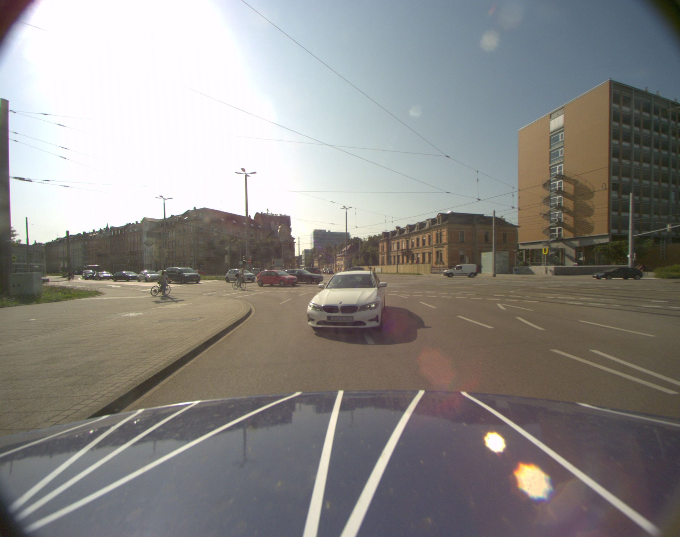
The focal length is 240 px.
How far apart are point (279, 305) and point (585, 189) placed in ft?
232

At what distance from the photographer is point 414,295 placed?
13439mm

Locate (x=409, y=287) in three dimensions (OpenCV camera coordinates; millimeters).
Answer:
(5218, 1281, 18326)

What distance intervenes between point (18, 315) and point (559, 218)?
78663mm

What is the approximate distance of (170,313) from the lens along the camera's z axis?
936cm

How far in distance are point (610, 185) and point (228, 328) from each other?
2876 inches

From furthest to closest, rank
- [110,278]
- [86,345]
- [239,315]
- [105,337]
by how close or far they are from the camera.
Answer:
1. [110,278]
2. [239,315]
3. [105,337]
4. [86,345]

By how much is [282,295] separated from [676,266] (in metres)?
62.6

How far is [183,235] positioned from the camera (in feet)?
228

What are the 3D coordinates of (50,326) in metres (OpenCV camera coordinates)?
(-9.01, 1.71, 7.39)

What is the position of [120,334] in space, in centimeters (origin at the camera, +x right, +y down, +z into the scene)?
(-584, 167, 632)

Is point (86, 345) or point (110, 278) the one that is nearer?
point (86, 345)

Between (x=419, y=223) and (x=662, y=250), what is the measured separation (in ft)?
145

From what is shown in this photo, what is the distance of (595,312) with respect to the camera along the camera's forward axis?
27.1 feet

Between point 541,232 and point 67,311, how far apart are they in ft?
262

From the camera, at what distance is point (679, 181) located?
182 ft

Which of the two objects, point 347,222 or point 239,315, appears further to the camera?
point 347,222

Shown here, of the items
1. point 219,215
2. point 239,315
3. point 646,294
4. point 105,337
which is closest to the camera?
point 105,337

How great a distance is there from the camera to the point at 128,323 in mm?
7724

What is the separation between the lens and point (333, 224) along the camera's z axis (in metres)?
21.9

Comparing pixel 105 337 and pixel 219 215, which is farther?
pixel 219 215

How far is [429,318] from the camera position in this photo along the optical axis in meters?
7.43

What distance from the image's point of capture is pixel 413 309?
9.22 m
